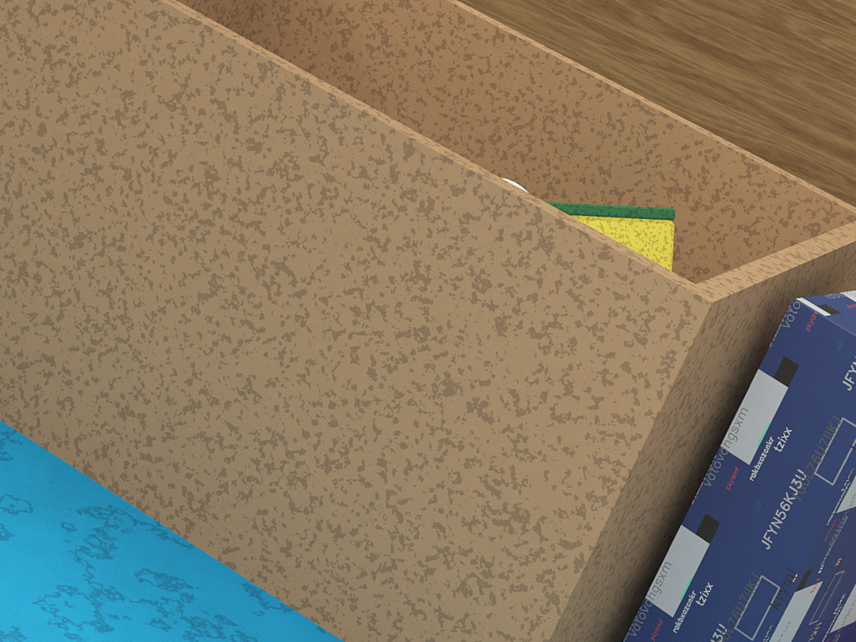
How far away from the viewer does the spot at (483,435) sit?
Roughly 36.9 in.
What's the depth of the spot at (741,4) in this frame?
Roughly 173.3 in.
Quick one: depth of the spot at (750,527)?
Roughly 38.8 in.
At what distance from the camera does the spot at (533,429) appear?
Roughly 36.5 in.
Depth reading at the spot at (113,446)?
Roughly 40.2 in.
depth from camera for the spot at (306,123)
Roughly 37.5 in.
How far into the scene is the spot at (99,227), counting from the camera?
Roughly 39.7 in.
